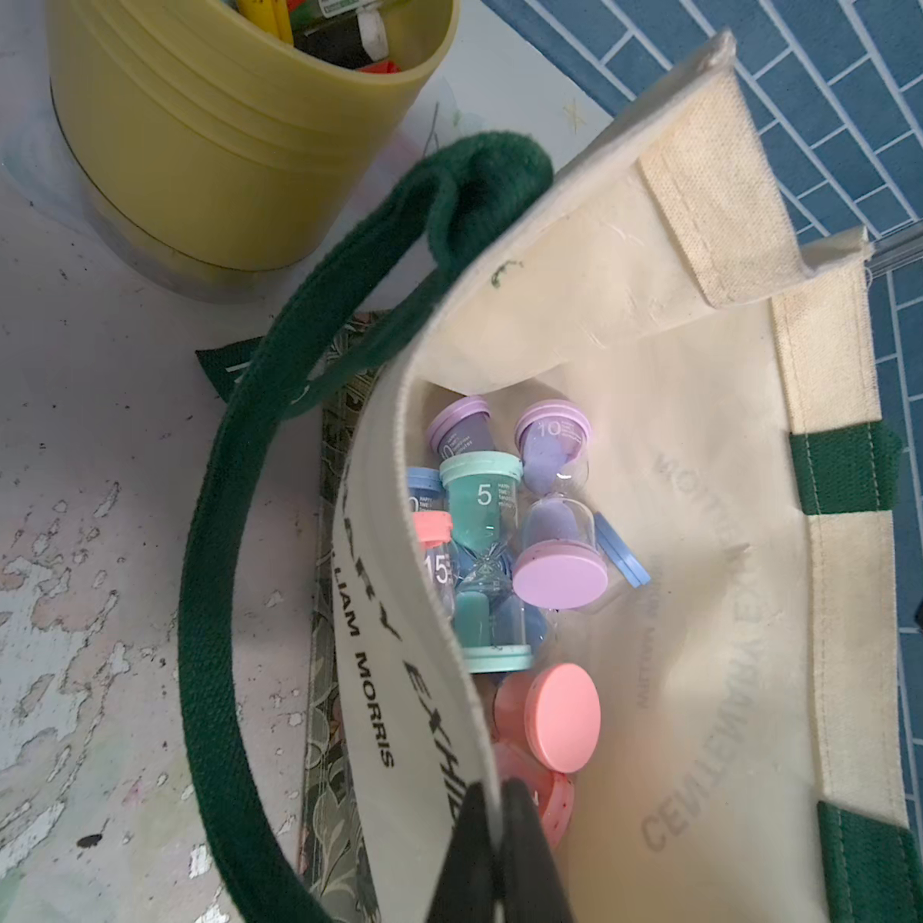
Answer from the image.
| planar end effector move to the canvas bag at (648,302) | 5.3 cm right and 5.6 cm up. |
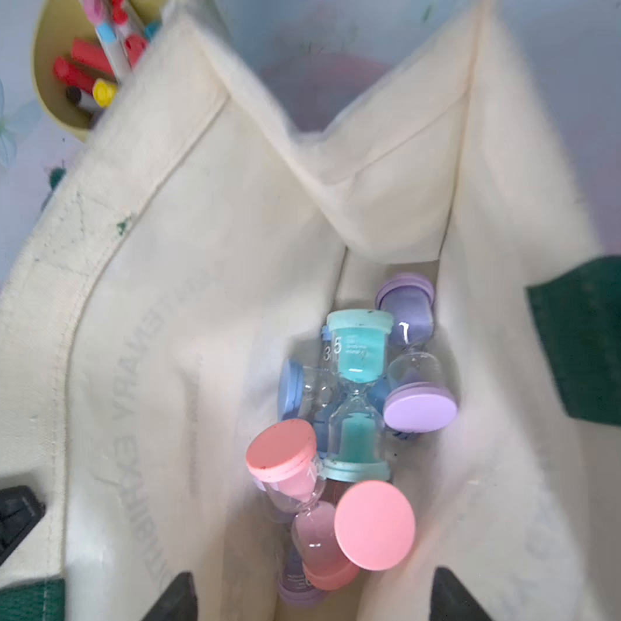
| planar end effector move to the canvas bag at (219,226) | 4.3 cm left and 5.4 cm up. |
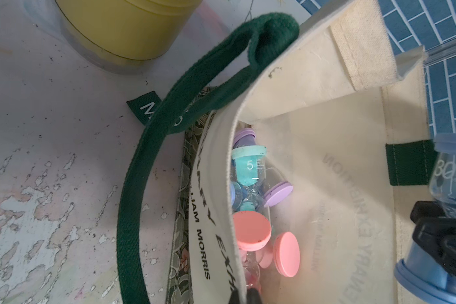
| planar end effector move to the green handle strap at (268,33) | 0.9 cm right and 9.0 cm up. |
